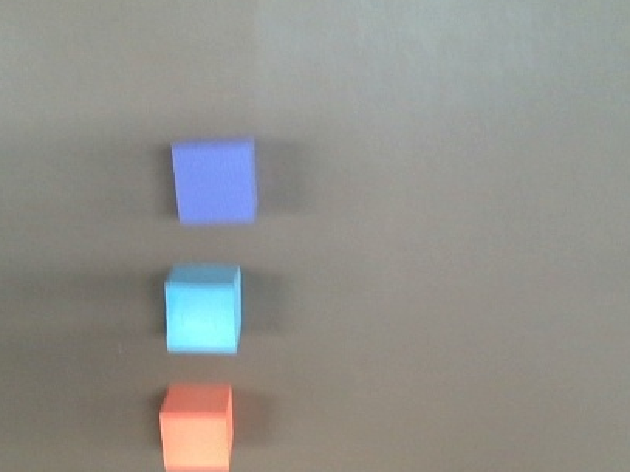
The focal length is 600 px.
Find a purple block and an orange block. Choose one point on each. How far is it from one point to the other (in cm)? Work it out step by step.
Purple block: at (212, 181), depth ≈ 47.2 cm
Orange block: at (197, 427), depth ≈ 55.8 cm
Gap across the image ≈ 21.0 cm
Depth gap = 55.8 − 47.2 = 8.6 cm
Total distance = √(gap across the image² + depth gap²) = √(21.0² + 8.6²) = 22.7 cm
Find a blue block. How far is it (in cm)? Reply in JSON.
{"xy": [203, 305], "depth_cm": 50.3}
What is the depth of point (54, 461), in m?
0.649
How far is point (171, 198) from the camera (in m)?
0.537
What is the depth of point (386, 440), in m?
0.634
